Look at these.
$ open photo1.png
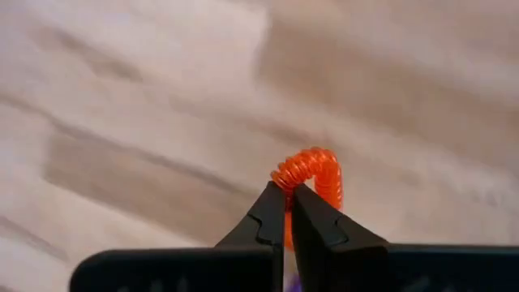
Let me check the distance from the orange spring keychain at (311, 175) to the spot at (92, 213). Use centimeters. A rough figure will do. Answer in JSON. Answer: {"result_cm": 14}
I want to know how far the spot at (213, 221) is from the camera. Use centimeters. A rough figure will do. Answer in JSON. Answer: {"result_cm": 16}
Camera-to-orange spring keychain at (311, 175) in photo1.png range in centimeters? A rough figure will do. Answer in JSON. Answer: {"result_cm": 11}
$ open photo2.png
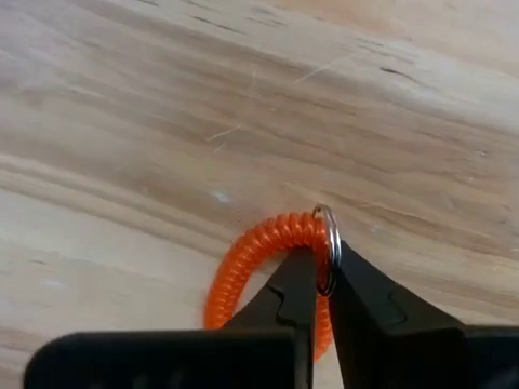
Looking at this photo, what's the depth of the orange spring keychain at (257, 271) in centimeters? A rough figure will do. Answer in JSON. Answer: {"result_cm": 10}
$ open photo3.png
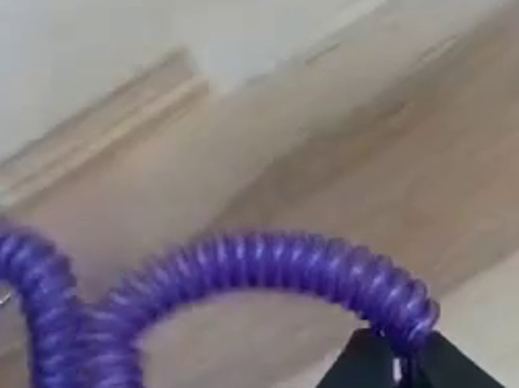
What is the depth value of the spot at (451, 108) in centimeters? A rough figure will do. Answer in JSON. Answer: {"result_cm": 13}
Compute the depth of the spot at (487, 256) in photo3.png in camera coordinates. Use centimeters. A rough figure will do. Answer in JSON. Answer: {"result_cm": 13}
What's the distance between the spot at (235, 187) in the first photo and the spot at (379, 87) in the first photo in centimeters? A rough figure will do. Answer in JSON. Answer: {"result_cm": 9}
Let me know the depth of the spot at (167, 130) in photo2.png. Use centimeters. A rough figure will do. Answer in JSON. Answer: {"result_cm": 9}
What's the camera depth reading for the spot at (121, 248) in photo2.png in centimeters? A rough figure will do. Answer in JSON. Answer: {"result_cm": 10}
